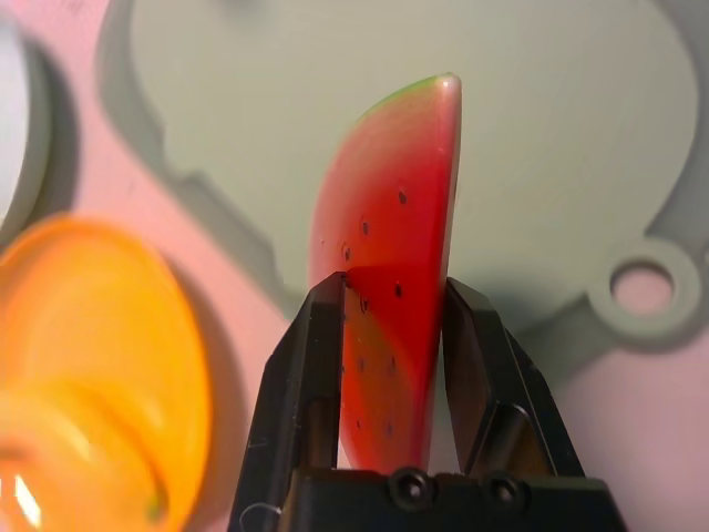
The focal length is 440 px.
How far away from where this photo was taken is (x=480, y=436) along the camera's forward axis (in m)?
0.085

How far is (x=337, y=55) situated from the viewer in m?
0.210

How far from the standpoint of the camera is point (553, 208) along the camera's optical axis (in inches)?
6.62

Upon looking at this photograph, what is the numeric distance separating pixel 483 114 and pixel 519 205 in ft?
0.135

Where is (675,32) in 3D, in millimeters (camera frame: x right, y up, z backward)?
(112, 83, -153)

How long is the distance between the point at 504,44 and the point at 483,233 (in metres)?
0.077

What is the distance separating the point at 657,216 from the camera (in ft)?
0.506

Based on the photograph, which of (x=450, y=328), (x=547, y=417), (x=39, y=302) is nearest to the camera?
(x=547, y=417)

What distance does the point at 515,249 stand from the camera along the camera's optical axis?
174mm

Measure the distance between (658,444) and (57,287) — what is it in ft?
1.083

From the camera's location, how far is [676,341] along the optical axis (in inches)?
6.00

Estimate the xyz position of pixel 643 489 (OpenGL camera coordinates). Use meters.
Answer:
(0.103, -0.079, -0.155)

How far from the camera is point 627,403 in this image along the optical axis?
158 millimetres

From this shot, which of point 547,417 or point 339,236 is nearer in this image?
point 547,417

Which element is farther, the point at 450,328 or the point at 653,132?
the point at 653,132

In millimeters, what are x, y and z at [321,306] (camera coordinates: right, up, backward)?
(-8, -9, -102)

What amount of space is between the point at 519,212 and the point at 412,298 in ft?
0.311

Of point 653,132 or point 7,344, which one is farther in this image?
point 7,344

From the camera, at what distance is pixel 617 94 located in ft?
0.524

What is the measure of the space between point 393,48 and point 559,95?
0.250 feet

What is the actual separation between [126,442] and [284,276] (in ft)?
0.408

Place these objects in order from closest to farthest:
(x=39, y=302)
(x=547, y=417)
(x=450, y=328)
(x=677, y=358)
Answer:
(x=547, y=417)
(x=450, y=328)
(x=677, y=358)
(x=39, y=302)

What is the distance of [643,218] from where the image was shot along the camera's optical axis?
156 millimetres
